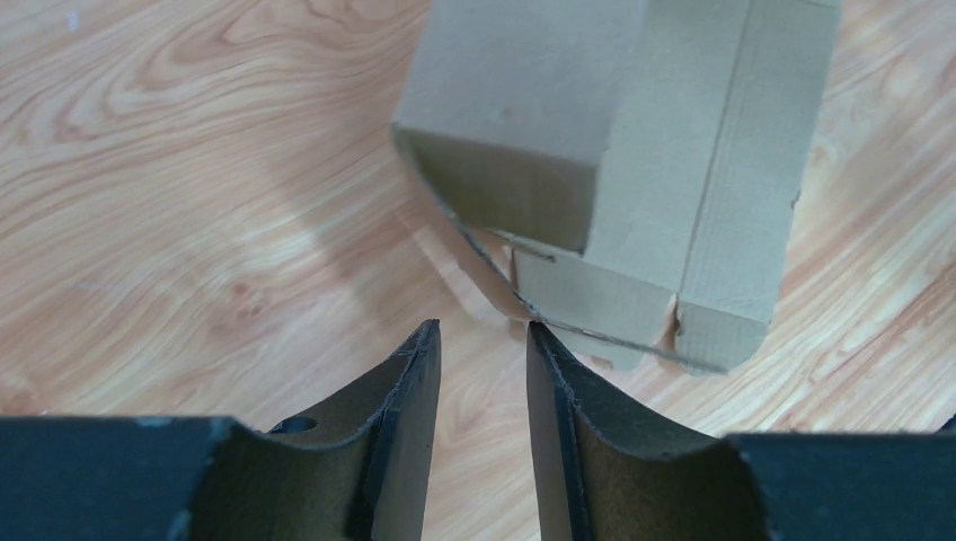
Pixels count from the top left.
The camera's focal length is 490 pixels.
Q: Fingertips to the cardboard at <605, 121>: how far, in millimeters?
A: 73 mm
